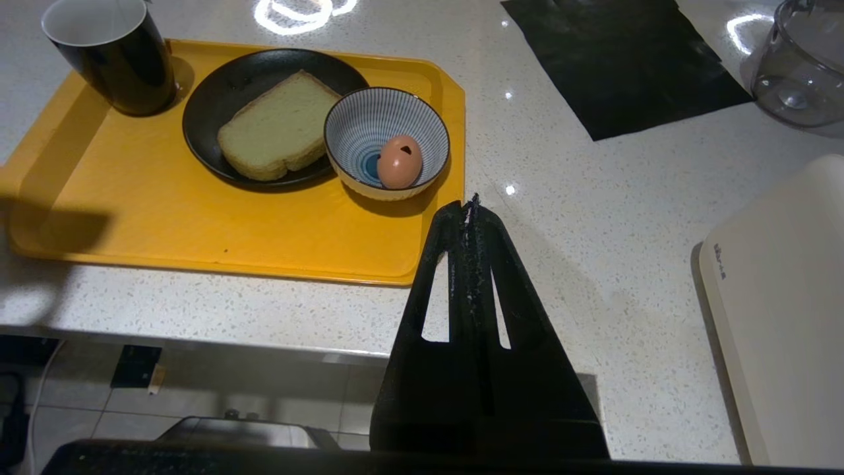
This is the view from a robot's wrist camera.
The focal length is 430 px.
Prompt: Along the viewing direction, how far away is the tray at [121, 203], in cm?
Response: About 38.7 centimeters from the camera.

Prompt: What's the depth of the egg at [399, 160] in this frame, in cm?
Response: It's 36.0 centimeters away.

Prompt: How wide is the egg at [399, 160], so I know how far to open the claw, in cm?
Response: roughly 3.9 centimeters

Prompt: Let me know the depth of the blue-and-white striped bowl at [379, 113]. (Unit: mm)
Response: That's 393 millimeters.

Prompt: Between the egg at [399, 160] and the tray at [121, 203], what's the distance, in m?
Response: It comes to 0.260 meters.

